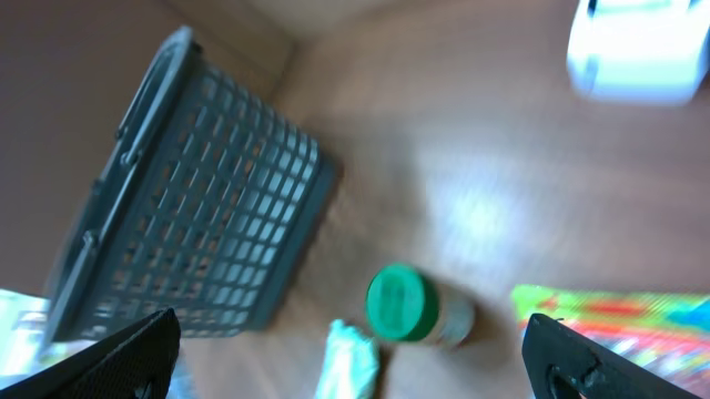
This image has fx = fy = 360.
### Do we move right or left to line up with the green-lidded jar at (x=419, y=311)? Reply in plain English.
In the photo, the green-lidded jar at (x=419, y=311) is found to the right of the gripper.

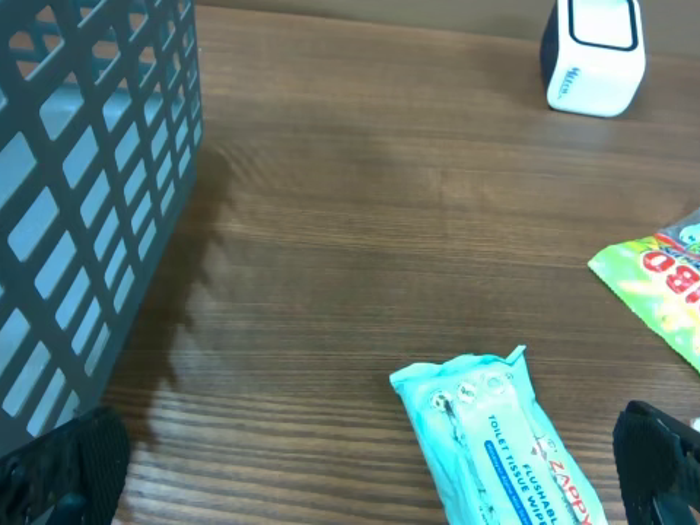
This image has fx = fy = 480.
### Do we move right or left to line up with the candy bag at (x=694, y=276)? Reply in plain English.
In the photo, the candy bag at (x=694, y=276) is found to the right of the gripper.

